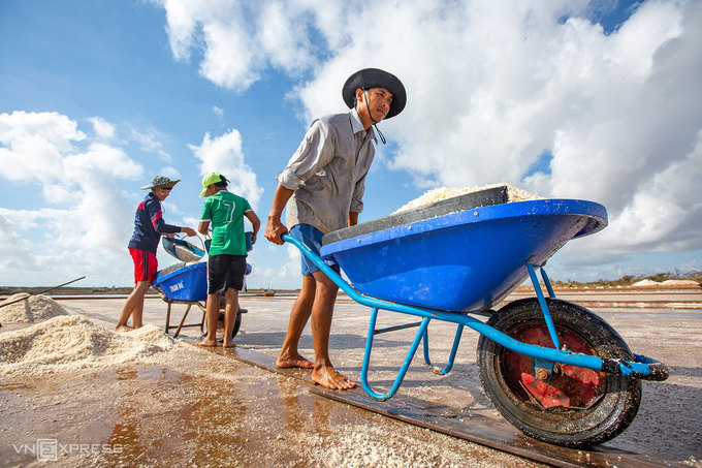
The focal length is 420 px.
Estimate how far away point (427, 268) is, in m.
1.549
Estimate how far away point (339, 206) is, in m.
2.384
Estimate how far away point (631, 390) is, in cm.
126.5
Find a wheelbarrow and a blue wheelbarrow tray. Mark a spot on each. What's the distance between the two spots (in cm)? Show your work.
Wheelbarrow: at (518, 336), depth ≈ 150.8 cm
Blue wheelbarrow tray: at (461, 251), depth ≈ 145.0 cm
Offset in the image plane ≈ 37.9 cm
Depth offset = 150.8 - 145.0 = 5.8 cm
Distance = √(offset in the image plane² + depth offset²) = √(37.9² + 5.8²) = 38.3 cm
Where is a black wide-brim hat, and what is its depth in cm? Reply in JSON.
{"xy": [376, 82], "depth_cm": 227.8}
